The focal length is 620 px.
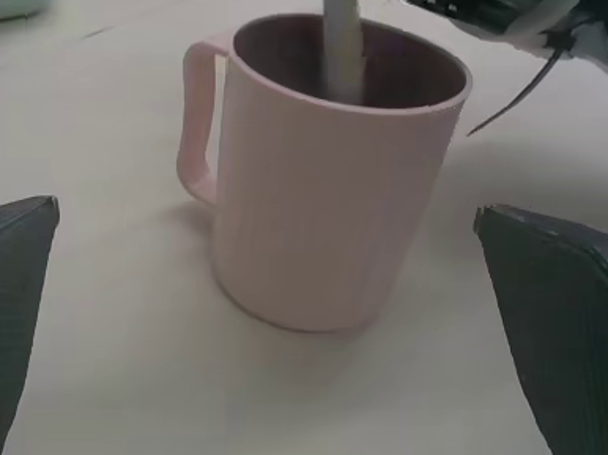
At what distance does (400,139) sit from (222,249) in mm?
82

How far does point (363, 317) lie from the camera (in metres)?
0.24

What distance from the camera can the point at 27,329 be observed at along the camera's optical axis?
3.28 inches

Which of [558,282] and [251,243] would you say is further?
[251,243]

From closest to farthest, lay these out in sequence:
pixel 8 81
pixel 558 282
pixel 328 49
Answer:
pixel 558 282
pixel 328 49
pixel 8 81

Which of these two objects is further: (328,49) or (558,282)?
(328,49)

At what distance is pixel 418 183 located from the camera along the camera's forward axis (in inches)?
8.07

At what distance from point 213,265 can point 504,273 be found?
0.536 ft

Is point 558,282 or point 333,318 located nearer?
point 558,282

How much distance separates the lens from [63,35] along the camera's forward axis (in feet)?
1.33

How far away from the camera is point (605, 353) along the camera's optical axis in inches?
2.93

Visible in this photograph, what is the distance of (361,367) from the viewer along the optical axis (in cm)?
23.1

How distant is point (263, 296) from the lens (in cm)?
22.8

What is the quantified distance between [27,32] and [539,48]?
320mm

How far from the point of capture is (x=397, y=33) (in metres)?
0.22

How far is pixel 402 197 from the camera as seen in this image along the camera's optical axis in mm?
204

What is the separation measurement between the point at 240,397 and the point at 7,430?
139 millimetres

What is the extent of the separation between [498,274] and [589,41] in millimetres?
238

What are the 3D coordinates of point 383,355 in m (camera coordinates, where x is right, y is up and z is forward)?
(0.029, -0.047, 0.237)

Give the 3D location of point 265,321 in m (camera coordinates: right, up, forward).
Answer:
(-0.015, -0.035, 0.236)

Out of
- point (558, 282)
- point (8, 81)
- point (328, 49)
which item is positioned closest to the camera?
point (558, 282)

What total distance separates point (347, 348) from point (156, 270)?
8.0 centimetres

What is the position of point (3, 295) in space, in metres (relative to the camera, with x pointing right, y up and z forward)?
(-0.038, -0.009, 0.075)
